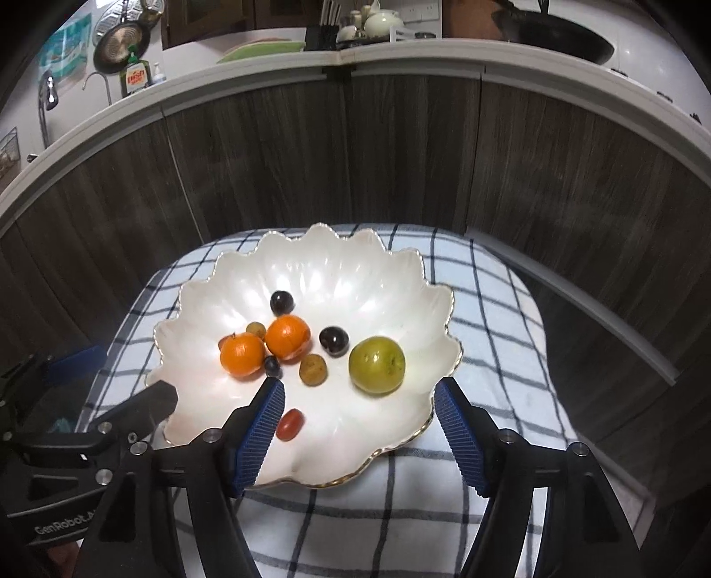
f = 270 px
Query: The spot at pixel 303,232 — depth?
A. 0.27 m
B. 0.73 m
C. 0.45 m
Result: C
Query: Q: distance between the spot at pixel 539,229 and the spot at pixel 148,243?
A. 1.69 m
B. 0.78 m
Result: B
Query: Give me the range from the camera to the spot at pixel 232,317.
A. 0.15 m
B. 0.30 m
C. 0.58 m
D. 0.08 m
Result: B
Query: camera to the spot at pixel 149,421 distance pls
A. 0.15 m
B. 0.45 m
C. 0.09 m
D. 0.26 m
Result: C
